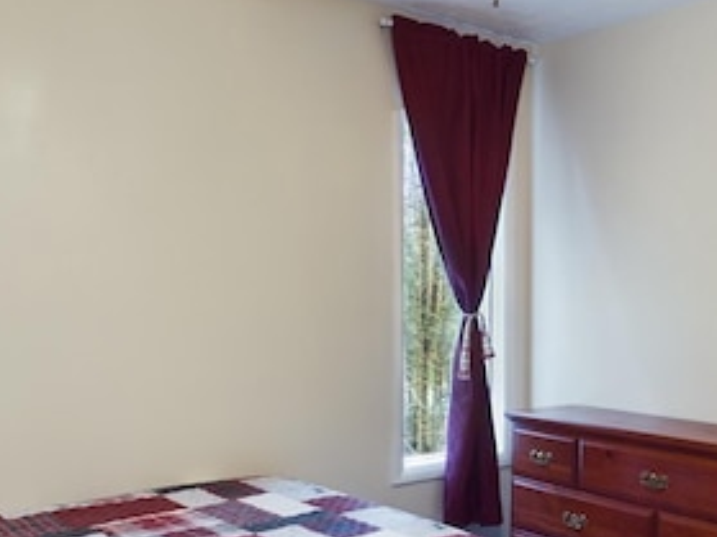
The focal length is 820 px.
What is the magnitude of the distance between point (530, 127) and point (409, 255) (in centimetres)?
95

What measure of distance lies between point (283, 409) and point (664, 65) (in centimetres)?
215

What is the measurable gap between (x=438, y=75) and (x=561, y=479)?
179 cm

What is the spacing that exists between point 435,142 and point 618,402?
1.42 meters

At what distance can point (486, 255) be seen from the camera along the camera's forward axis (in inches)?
145

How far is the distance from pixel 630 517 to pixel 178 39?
239 cm

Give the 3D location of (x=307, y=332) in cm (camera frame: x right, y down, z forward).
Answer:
(-18, 26, 336)

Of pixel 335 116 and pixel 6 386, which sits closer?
pixel 6 386

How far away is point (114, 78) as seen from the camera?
299 centimetres

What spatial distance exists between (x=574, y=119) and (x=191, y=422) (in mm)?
2171

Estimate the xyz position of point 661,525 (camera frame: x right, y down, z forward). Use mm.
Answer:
(1099, 934, 2803)

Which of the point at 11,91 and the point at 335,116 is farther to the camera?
the point at 335,116

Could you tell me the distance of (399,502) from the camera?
3.55m

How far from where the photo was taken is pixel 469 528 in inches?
143

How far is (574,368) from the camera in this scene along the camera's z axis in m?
3.78

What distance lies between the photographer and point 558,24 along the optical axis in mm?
3668

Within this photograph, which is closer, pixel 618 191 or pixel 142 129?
pixel 142 129

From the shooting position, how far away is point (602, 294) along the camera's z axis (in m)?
3.64

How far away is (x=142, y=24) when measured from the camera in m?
3.04

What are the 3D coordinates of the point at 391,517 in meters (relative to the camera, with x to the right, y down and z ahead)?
(0.11, 0.75, 2.47)

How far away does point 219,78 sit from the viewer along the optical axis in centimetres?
319
